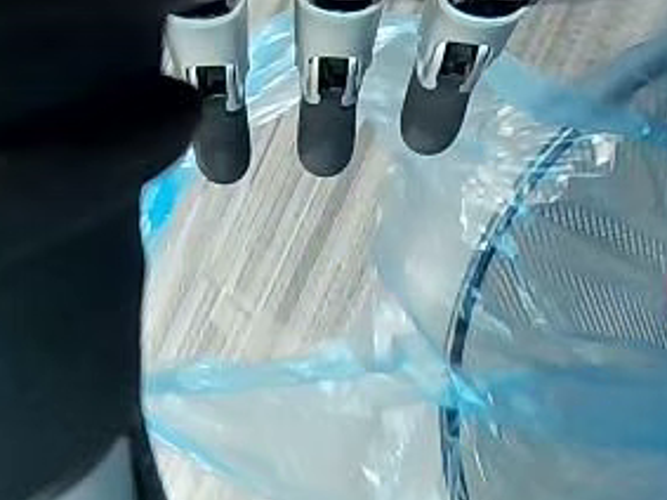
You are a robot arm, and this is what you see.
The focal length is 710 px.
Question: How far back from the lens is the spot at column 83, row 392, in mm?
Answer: 64 millimeters

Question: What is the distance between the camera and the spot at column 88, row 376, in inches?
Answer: 2.5 inches

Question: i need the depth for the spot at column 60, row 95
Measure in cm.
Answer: 5.3 centimeters

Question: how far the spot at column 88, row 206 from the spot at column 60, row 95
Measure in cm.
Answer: 0.9 centimeters

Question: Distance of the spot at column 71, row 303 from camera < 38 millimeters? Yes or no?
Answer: No

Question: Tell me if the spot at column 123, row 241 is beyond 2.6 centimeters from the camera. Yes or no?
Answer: Yes

